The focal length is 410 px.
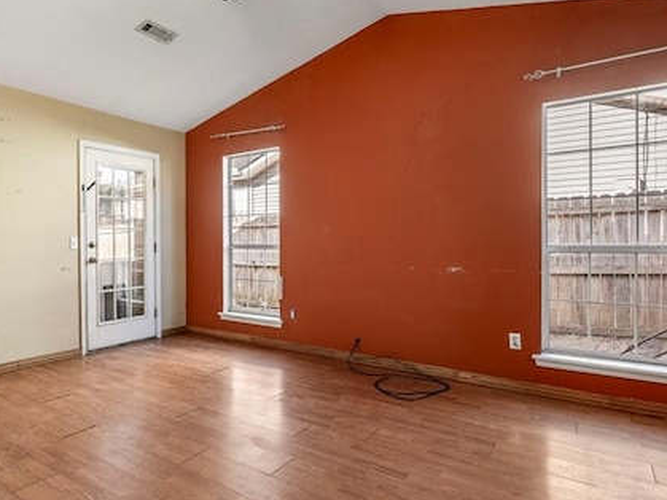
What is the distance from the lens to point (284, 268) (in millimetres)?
4429

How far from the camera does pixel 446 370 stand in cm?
365

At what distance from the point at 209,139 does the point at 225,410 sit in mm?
3362

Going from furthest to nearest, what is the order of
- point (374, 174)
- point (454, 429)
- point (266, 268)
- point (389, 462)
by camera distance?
point (266, 268) > point (374, 174) > point (454, 429) > point (389, 462)

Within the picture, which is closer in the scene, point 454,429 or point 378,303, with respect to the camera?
point 454,429

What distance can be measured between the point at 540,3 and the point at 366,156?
168 cm

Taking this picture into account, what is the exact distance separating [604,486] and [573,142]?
7.46 feet

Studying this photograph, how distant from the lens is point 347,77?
13.2ft

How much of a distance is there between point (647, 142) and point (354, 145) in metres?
2.12

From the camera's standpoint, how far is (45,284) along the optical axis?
3.61m

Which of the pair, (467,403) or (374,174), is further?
(374,174)

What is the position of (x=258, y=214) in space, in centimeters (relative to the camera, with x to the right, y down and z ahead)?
(-90, -42, 471)

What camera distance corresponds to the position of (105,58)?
3345 millimetres

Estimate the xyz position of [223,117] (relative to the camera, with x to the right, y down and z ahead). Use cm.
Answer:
(-135, -160, 479)

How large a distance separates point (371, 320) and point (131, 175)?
311 cm

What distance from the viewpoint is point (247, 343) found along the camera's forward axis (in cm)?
461

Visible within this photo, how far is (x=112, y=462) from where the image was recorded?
2.03 m

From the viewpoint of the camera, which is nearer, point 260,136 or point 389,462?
point 389,462

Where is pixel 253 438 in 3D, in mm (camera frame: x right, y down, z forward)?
(-486, 1108, 2395)

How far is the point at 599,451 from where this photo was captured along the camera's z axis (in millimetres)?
2531

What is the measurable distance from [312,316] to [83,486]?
2.67 metres

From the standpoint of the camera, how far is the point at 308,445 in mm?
2367

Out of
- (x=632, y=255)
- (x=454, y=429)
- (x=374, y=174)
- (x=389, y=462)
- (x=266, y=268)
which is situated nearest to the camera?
(x=389, y=462)
